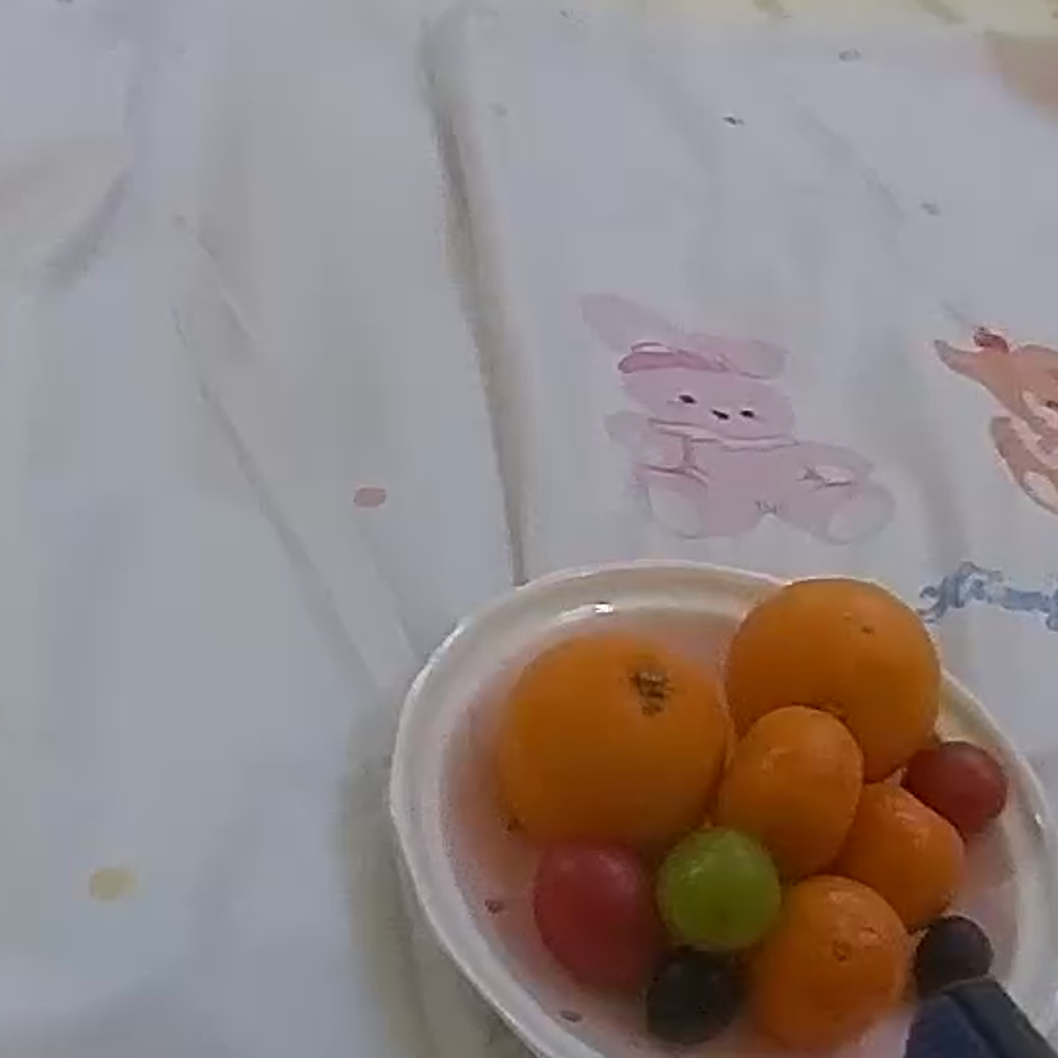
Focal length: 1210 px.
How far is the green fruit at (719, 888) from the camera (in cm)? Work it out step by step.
Physical span ≈ 2.9 cm
Endpoints: (707, 951), (731, 832)
Apparent span = √((731 − 707)² + (951 − 832)²) = 121 px
Distance = focal length × physical span ÷ apparent span = 1210 × 2.9 ÷ 121 = 29.0 cm
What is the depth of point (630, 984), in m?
0.280
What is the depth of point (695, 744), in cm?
29.6
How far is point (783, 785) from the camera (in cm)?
28.4
